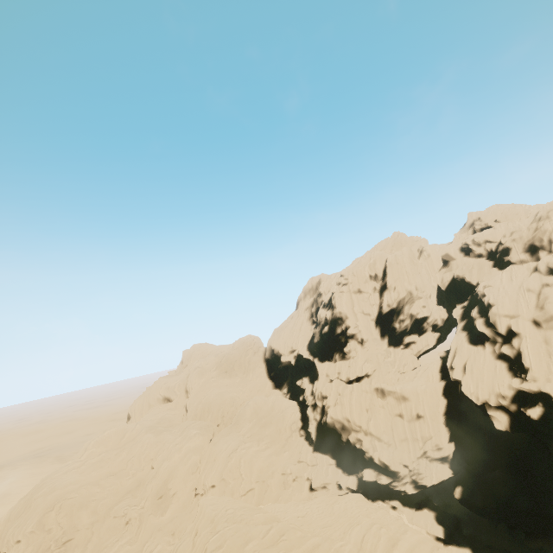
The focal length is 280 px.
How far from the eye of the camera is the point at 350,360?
163ft

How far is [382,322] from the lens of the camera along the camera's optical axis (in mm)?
51438

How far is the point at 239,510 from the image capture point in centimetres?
2828

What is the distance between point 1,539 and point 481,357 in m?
73.2

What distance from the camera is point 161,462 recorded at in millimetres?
47688

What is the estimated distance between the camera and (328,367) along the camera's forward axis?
53.2m

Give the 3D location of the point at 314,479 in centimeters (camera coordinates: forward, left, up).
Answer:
(4647, -632, -3405)

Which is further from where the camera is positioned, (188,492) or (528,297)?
(188,492)

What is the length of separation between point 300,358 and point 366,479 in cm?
2569

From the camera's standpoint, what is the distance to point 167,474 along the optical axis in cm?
4622

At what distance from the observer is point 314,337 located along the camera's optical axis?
56.9 metres

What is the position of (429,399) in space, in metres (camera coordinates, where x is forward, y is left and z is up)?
(41.94, -23.26, -18.68)

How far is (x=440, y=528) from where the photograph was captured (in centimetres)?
3794

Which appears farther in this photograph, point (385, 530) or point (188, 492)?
point (188, 492)

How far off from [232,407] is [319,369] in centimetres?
2372

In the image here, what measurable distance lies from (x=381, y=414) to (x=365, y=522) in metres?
18.6

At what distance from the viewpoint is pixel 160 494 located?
44.5 meters

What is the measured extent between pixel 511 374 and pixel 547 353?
4.83 m

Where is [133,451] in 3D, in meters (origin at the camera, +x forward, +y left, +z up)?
(50.19, 25.96, -31.76)

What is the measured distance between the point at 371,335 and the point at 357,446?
17945 millimetres

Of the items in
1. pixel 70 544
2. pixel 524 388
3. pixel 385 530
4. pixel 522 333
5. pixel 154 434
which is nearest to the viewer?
pixel 385 530

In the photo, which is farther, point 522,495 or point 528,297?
point 528,297

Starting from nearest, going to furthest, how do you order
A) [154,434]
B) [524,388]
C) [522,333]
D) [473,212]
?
[524,388] → [522,333] → [154,434] → [473,212]
